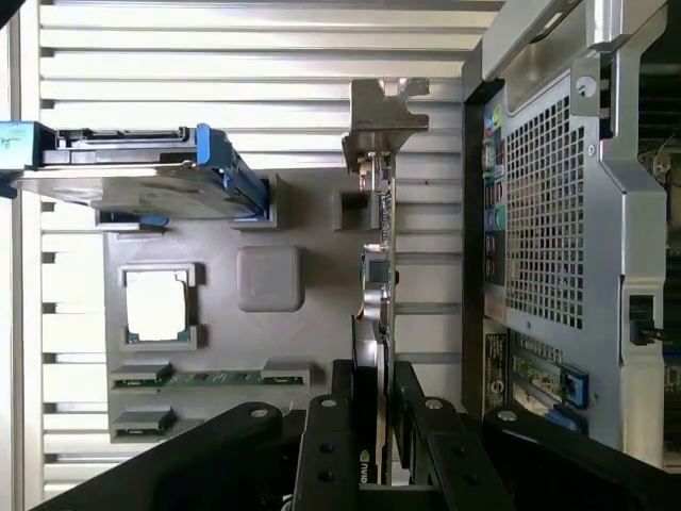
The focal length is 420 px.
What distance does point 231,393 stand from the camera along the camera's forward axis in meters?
0.318

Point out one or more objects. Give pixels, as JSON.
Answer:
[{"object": "card", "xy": [375, 267]}, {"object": "silver bracket", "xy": [381, 117]}]

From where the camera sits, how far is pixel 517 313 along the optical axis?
0.837 ft

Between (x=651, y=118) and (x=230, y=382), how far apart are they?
36.7 centimetres

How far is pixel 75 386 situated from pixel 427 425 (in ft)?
1.093

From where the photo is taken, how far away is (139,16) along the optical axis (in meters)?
0.326

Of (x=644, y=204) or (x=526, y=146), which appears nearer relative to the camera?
(x=644, y=204)

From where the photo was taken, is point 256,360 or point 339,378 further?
point 256,360

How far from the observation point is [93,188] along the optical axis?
0.195 meters

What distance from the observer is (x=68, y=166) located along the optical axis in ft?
0.546

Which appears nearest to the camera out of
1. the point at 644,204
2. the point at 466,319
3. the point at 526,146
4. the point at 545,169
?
the point at 644,204

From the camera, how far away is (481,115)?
31.0 cm

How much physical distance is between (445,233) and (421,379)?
11.7cm

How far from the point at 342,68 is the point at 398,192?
0.352 ft

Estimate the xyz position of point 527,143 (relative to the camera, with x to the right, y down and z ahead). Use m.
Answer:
(0.109, -0.068, 0.241)

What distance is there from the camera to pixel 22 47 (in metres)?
0.323

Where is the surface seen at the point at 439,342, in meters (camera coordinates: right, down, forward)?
(0.079, 0.065, 0.332)

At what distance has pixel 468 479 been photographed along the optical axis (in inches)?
3.01
